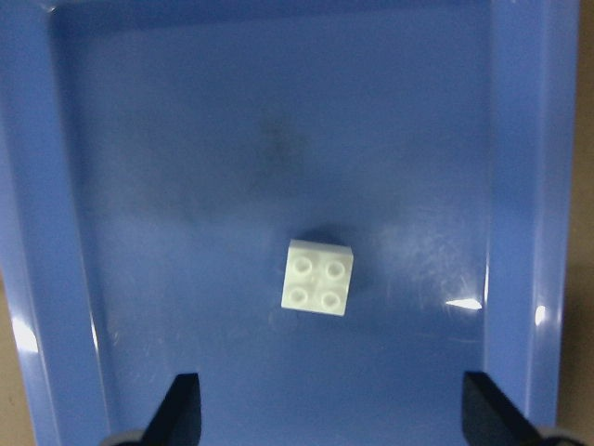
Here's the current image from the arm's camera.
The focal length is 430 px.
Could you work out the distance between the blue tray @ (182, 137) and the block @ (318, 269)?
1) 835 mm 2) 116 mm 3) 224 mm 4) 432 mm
2)
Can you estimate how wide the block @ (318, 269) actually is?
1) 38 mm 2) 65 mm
1)
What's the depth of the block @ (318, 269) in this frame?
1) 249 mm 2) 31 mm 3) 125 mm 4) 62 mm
1)
